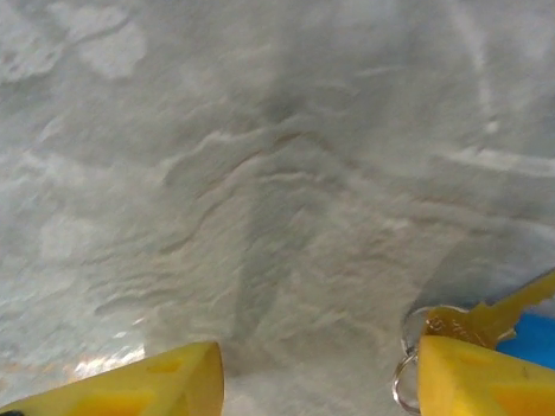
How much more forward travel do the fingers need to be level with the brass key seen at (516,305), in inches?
0.2
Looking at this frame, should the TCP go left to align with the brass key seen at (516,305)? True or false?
False.
